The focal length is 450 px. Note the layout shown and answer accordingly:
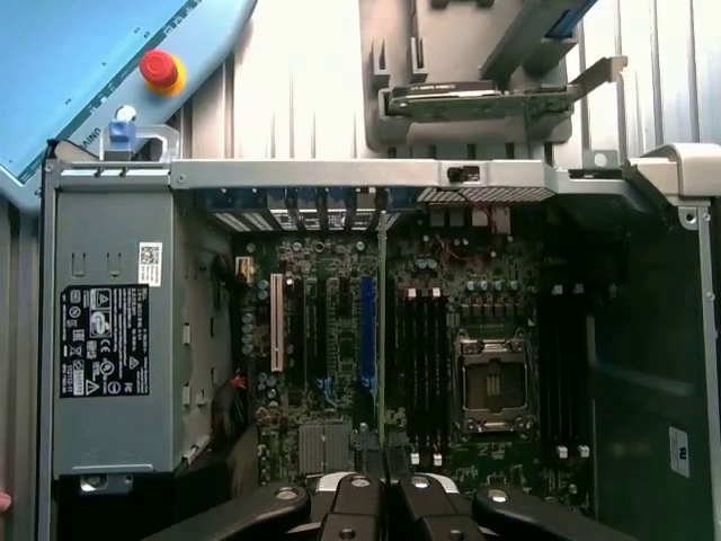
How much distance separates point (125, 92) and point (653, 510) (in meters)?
0.550

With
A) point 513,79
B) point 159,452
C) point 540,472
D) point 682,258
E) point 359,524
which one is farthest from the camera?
point 513,79

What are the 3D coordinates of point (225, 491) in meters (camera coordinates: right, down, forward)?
(-0.086, 0.139, 0.283)

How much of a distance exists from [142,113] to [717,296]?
1.508ft

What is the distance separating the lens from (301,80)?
0.436 metres

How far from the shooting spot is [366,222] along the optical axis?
368mm

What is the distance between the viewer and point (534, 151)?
448 millimetres

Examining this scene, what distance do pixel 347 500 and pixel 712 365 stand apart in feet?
0.941

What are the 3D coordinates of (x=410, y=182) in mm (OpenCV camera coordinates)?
(30, -56, 265)

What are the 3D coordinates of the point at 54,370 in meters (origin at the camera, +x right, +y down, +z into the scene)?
(-0.174, 0.054, 0.251)

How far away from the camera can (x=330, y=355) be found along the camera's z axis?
40.6 centimetres

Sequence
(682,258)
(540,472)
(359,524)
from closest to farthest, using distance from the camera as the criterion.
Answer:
(359,524), (682,258), (540,472)

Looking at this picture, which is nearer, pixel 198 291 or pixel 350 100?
pixel 198 291

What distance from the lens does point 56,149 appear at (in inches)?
10.10

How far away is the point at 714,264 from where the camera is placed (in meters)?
0.276

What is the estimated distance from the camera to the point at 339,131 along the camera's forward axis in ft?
1.424

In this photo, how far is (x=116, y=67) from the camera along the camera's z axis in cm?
39.5

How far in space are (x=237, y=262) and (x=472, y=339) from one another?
0.224 m

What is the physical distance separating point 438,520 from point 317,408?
335 millimetres

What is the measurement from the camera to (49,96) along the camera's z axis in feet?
1.291

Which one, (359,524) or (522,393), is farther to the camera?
(522,393)

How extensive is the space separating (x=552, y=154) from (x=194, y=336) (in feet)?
1.252

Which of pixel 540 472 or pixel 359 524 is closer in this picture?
pixel 359 524
